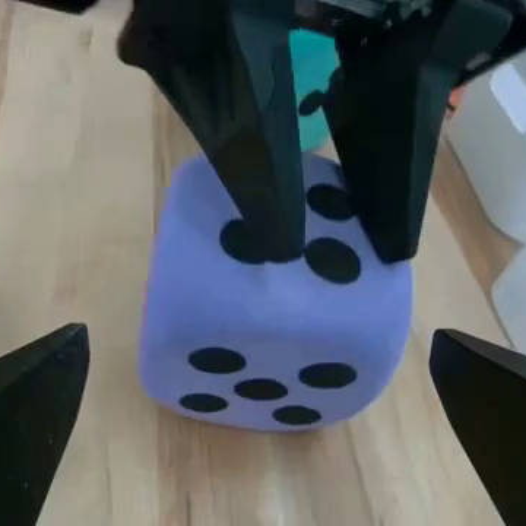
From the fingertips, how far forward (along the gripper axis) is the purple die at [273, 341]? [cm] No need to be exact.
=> Approximately 2 centimeters.
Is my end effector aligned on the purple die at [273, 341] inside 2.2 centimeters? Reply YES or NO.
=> YES.
